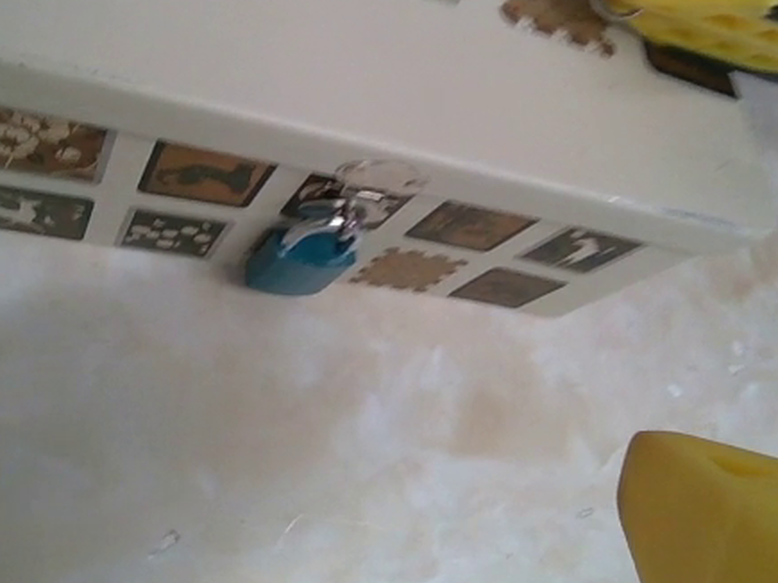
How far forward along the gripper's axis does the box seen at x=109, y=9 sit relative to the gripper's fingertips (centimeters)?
About 7.1 centimetres.
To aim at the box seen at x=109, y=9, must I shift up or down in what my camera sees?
Up.
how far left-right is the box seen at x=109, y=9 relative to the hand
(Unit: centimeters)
Left 3.7 centimetres.
